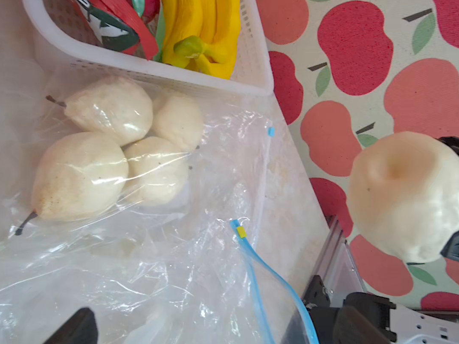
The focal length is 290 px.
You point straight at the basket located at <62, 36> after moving 11.8cm left and 6.7cm up.
